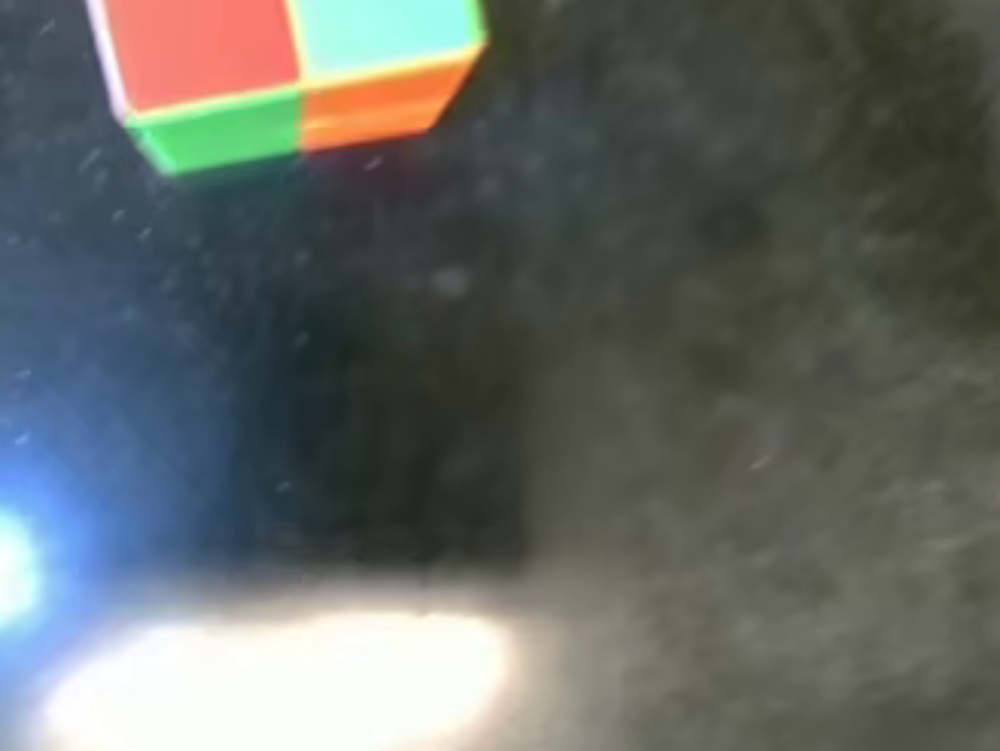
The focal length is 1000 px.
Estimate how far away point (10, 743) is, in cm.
18.9
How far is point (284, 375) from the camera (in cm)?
18.5
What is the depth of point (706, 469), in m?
0.196
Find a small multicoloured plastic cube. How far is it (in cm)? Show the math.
Position in the image: (290, 41)
Endpoints: (101, 53), (478, 53)
Size in pixels = 478 − 101 = 377 px
True size ≈ 4.9 cm
Distance from the camera = focal length × true size / size in pixels = 1000 × 4.9 / 377 = 13.0 cm
